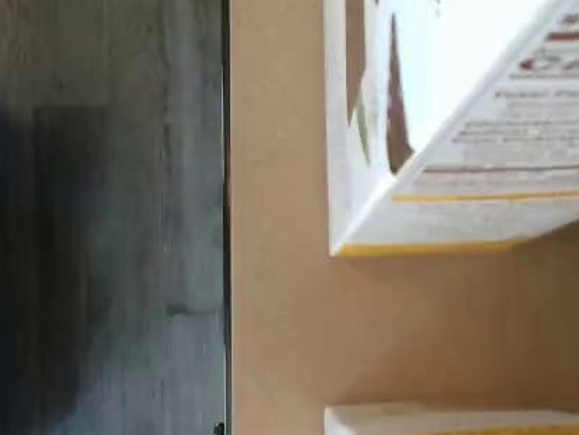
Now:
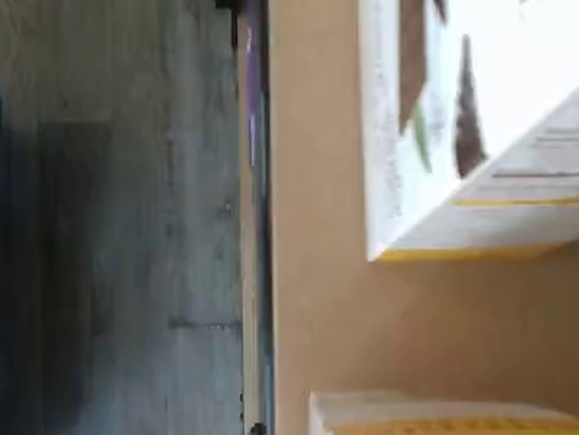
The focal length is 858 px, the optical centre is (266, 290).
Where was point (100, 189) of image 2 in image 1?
[97, 174]
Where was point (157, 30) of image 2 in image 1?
[155, 12]
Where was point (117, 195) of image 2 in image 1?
[114, 180]
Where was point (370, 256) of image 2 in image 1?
[332, 251]
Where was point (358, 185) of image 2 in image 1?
[321, 175]
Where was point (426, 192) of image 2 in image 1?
[367, 187]
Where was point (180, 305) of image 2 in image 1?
[179, 292]
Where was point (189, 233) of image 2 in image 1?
[187, 219]
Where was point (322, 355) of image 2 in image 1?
[282, 355]
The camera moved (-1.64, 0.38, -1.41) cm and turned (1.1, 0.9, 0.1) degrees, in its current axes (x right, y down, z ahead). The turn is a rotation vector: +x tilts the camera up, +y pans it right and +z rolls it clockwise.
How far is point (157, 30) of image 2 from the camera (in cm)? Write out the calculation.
Same point in image 1: (155, 12)
Lens distortion: small
With the camera's turn undone = (155, 12) rotated by (-1.1, -0.9, -0.1) degrees = (142, 30)
Parallax in x = 142 − 157 = -15 px
Pixels from centre = 142 − 266 = -124 px
Depth = (focal length × move right − pixels from centre × move ahead) ÷ parallax = (858 × (-1.64) − (-124) × (-1.41)) ÷ (-15) = (-1407.12 − 174.84) ÷ (-15) = -1581.96 ÷ (-15) = 105.5 cm
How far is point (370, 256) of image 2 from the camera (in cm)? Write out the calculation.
Same point in image 1: (332, 251)
Lens distortion: small
With the camera's turn undone = (332, 251) rotated by (-1.1, -0.9, -0.1) degrees = (318, 267)
Parallax in x = 318 − 370 = -52 px
Pixels from centre = 318 − 266 = 52 px
Depth = (focal length × move right − pixels from centre × move ahead) ÷ parallax = (858 × (-1.64) − 52 × (-1.41)) ÷ (-52) = (-1407.12 − (-73.32)) ÷ (-52) = -1333.8 ÷ (-52) = 25.6 cm
